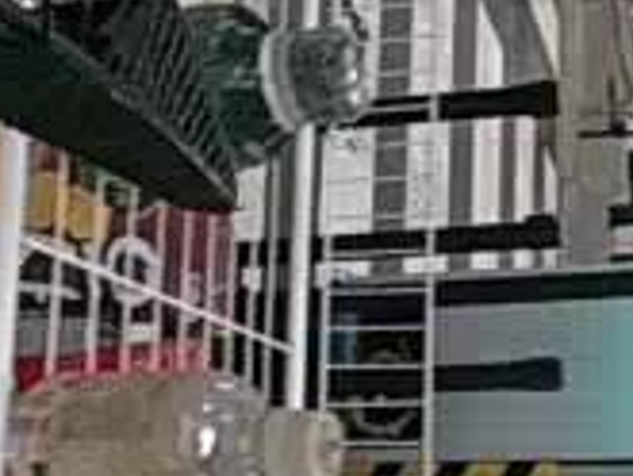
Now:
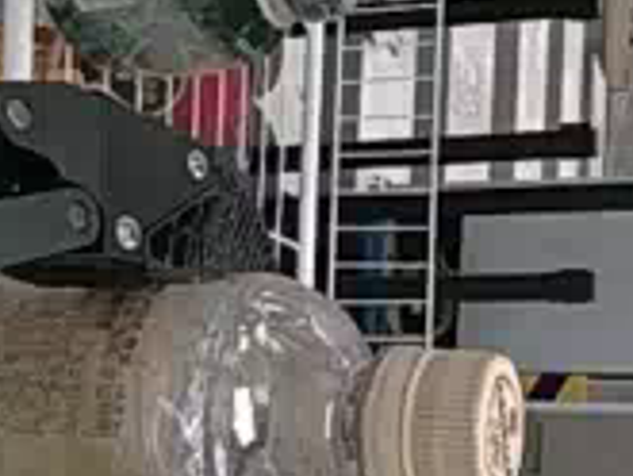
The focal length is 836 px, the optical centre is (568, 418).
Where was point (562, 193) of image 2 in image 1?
[529, 284]
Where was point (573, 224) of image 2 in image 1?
[542, 313]
